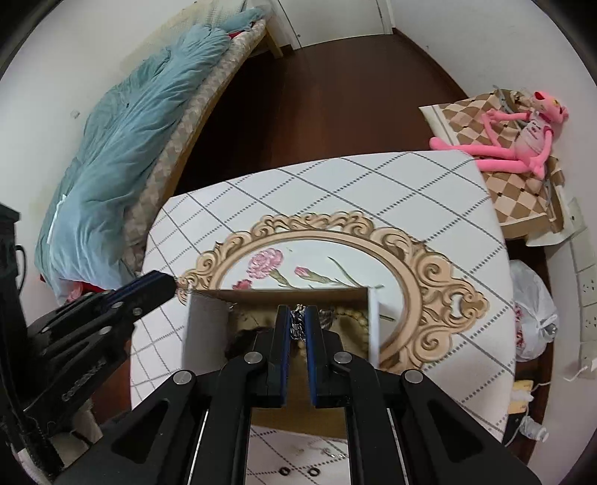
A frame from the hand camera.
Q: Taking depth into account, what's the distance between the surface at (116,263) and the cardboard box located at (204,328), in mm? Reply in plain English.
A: Straight-line distance, the surface at (116,263) to the cardboard box located at (204,328): 327 millimetres.
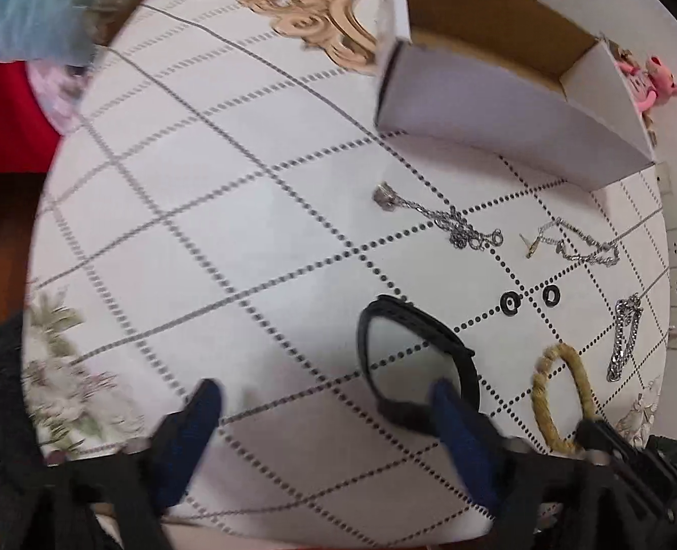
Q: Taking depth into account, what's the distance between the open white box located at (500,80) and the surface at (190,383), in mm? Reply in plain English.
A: Straight-line distance, the open white box located at (500,80) to the surface at (190,383): 206 millimetres.
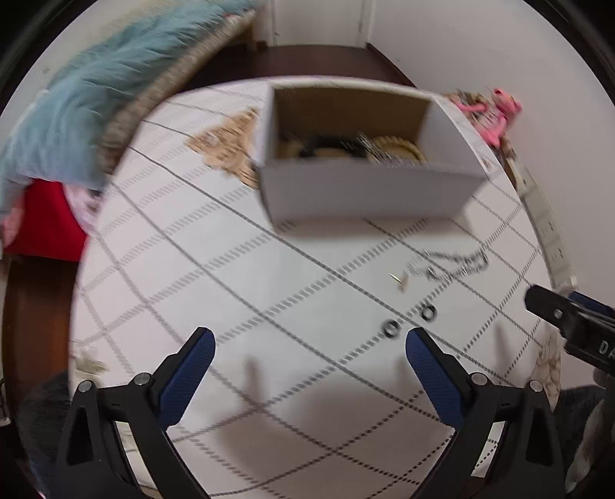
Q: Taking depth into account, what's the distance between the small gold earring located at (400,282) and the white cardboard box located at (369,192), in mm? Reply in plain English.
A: Straight-line distance, the small gold earring located at (400,282) to the white cardboard box located at (369,192): 74 millimetres.
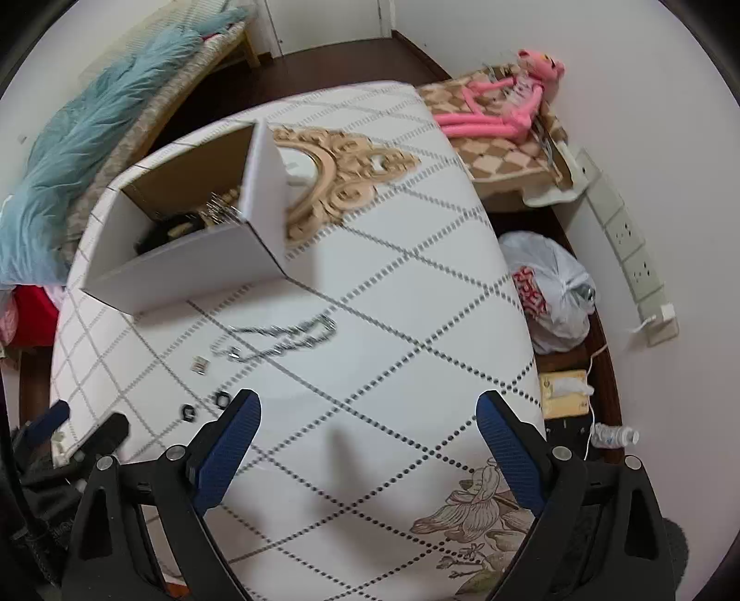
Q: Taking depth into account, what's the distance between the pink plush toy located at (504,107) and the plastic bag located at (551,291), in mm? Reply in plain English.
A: Straight-line distance, the pink plush toy located at (504,107) to the plastic bag located at (551,291): 477 millimetres.
